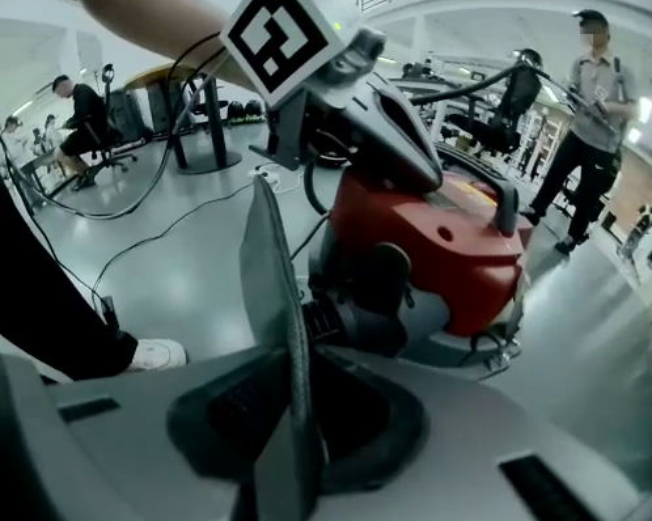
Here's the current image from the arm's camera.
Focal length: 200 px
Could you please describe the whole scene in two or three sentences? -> A gripper reaches into a large, bright indoor space with a smooth grey-green floor, close to a red and grey machine and a device bearing a black-and-white square marker. Cables run across the floor, and someone's dark-trousered leg and white shoe are visible on the left. In the background, a person in a cap stands on the right while others sit near desks on the left.
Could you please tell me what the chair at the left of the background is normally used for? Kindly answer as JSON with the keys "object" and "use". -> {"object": "chair", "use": "sitting on, for example while working at a desk"}
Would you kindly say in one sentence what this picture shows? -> The picture shows a close-up view from a gripper facing a red and grey machine in a bright, open workspace with several people in the background.
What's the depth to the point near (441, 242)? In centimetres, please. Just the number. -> 13.1
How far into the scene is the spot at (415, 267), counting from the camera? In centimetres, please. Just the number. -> 14.8
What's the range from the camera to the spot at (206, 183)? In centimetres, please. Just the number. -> 111.8
